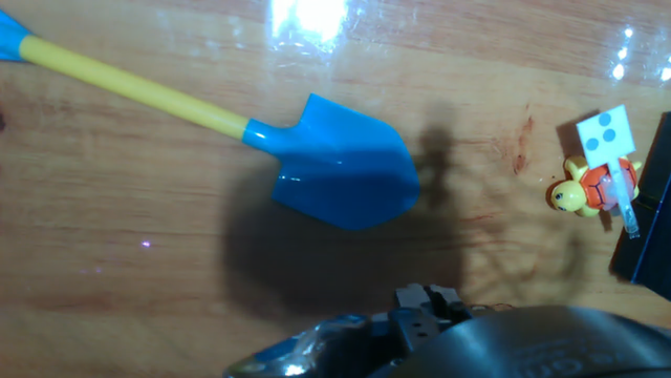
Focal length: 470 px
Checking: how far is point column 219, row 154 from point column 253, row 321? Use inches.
6.3 in
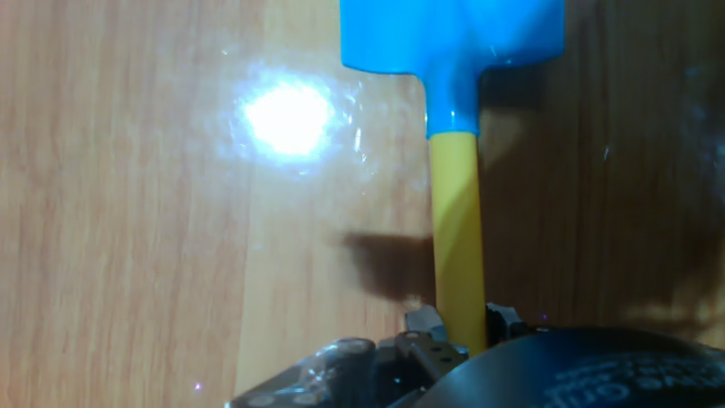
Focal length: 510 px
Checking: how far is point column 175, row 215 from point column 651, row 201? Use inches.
9.7 in
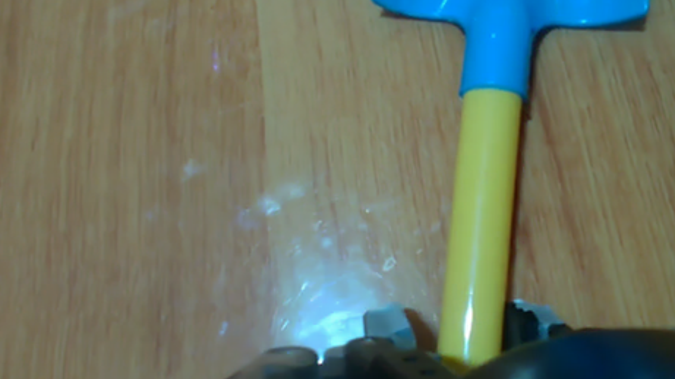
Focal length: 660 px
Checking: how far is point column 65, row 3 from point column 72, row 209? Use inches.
3.5 in
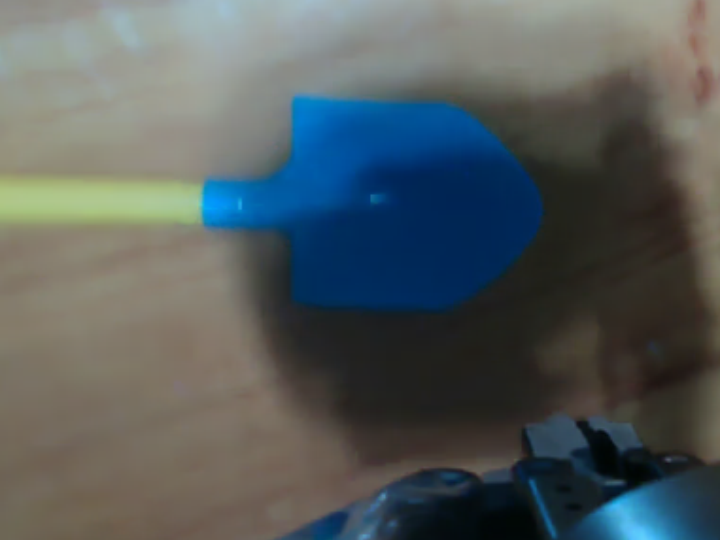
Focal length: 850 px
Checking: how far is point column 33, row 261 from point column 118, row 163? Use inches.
2.4 in
